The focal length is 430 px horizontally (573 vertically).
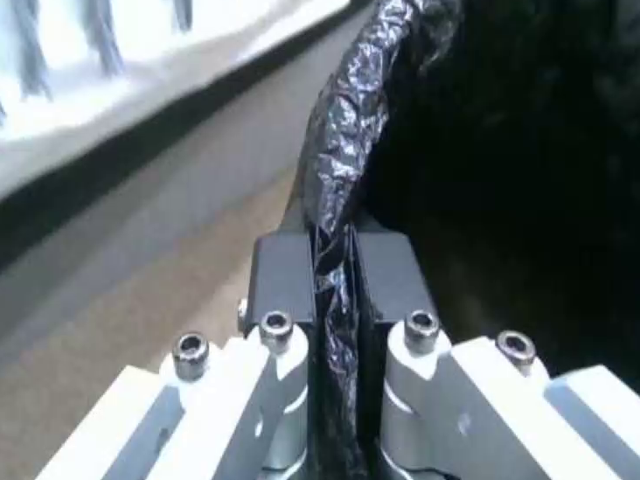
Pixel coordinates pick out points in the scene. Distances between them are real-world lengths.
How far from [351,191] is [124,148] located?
382mm

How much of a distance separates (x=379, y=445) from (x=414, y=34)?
4.12 inches

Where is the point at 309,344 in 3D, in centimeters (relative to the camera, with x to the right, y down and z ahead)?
(-0.2, 1.8, 9.8)

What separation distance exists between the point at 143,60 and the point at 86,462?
315mm

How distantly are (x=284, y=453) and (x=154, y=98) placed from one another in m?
0.342

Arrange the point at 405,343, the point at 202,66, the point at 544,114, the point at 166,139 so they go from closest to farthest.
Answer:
the point at 405,343 < the point at 544,114 < the point at 202,66 < the point at 166,139

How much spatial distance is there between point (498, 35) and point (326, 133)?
0.082 metres

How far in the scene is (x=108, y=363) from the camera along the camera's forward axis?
53.9 centimetres

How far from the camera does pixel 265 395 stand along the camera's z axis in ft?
0.277

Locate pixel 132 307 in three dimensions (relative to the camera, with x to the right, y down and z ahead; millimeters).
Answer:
(-266, 71, 591)

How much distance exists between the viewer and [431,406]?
0.093 meters

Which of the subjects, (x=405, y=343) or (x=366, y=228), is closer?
(x=405, y=343)

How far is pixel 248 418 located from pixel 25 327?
0.542 meters

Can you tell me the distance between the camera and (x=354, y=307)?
11.6cm

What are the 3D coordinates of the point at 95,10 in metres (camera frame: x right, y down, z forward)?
(-0.157, -0.120, 0.284)

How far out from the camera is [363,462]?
0.359 ft

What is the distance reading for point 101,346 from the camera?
1.806ft

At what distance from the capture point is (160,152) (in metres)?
0.512

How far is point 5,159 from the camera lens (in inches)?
10.56

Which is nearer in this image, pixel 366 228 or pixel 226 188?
pixel 366 228

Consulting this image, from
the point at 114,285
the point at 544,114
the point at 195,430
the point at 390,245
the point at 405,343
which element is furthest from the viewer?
the point at 114,285

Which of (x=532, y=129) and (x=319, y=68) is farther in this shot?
(x=319, y=68)

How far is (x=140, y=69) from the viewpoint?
1.094 ft
